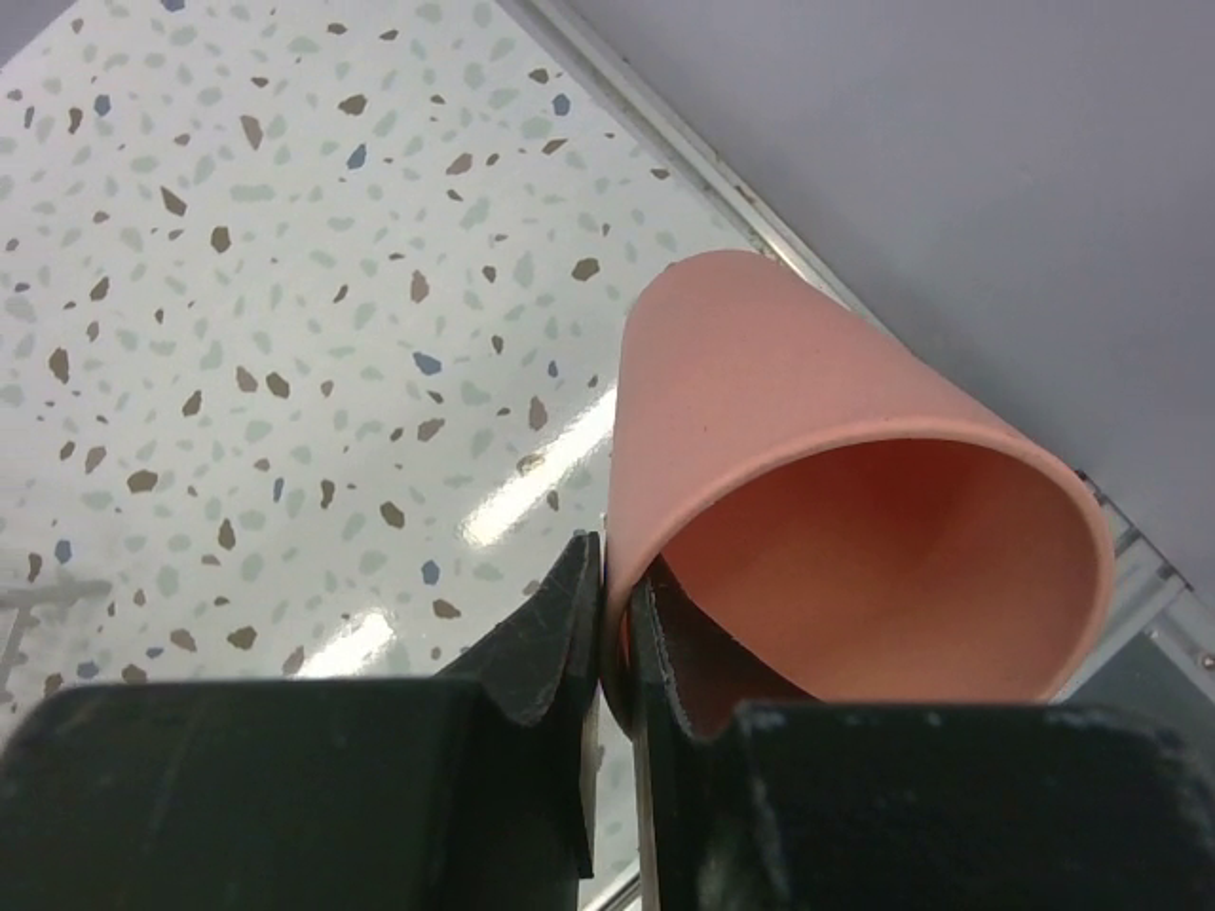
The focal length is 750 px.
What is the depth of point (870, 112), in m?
0.377
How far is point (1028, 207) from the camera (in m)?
0.338
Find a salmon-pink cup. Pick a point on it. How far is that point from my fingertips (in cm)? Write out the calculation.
Where the fingertips would meet: at (615, 557), depth: about 14.9 cm
Salmon-pink cup: at (897, 551), depth: about 17.6 cm
Ahead = object depth - fingertip depth = 17.6 - 14.9 = 2.7 cm
Right of the fingertips: about 6.6 cm
Down from the fingertips: about 0.2 cm
Distance = sqrt(ahead^2 + right^2 + down^2) = sqrt(2.7^2 + 6.6^2 + 0.2^2) = 7.1 cm
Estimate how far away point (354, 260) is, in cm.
50.9
